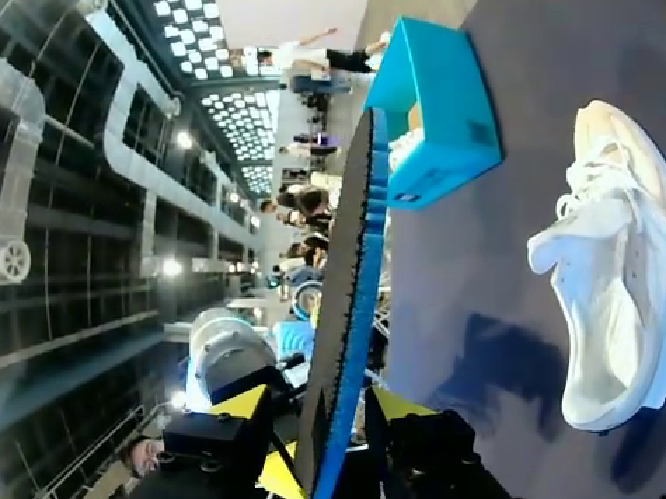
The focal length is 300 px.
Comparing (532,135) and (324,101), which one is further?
(324,101)

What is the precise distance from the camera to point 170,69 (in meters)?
5.656

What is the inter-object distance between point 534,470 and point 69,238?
6.169 m

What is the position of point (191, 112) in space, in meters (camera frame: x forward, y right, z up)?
(7.019, -3.900, 3.973)

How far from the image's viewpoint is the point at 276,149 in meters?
7.075

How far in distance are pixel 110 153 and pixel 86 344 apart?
12.730 feet

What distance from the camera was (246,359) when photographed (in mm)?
255

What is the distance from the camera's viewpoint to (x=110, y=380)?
456.6cm

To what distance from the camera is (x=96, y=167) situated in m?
4.235

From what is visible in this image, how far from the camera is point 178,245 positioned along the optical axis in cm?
720.2

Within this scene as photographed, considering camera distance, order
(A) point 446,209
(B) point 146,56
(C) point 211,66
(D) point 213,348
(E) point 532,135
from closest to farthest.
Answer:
(D) point 213,348 < (E) point 532,135 < (A) point 446,209 < (B) point 146,56 < (C) point 211,66

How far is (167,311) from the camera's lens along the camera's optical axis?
270.13 inches

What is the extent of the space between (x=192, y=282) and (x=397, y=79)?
7867 mm

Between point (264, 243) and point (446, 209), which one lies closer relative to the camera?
point (446, 209)

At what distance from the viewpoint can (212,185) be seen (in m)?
7.794

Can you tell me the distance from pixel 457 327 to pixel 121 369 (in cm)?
714.5

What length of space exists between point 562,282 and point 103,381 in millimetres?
7036

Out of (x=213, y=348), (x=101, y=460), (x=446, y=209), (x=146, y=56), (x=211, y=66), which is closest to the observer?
(x=213, y=348)

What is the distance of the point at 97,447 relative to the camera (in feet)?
11.967

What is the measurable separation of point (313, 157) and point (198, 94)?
3.932 metres

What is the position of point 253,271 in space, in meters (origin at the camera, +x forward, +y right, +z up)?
(7.649, -2.127, -0.560)

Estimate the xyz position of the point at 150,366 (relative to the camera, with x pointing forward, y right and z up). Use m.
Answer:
(6.048, -4.660, -2.892)

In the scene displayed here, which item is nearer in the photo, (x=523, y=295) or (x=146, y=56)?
(x=523, y=295)
